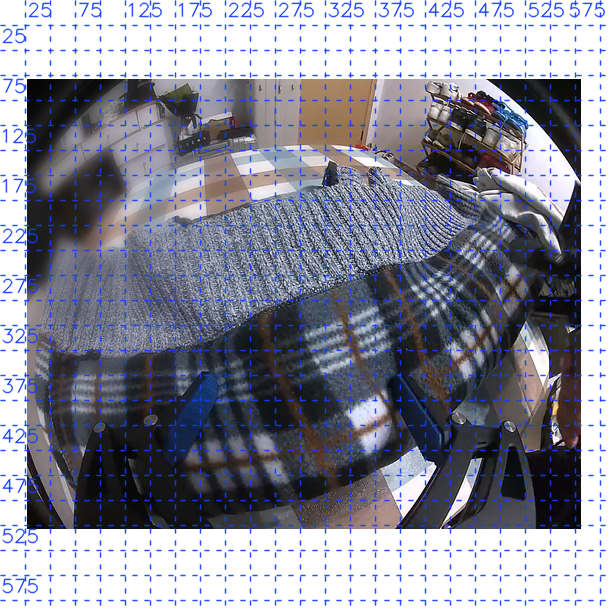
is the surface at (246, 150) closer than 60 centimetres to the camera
No
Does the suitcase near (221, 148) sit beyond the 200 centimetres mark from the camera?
No
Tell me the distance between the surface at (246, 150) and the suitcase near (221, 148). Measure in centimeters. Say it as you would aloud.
Thirteen centimetres
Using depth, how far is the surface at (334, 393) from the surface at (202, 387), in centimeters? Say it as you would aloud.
Six centimetres
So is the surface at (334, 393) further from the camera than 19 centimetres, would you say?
No
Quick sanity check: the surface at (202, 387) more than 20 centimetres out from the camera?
No
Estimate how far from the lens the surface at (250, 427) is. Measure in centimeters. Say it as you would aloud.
Nine centimetres
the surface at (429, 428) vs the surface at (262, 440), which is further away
The surface at (262, 440)
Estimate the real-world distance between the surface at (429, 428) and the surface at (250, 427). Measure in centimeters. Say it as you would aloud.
Eight centimetres
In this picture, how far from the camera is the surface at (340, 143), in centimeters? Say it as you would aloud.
One hundred fifty-four centimetres
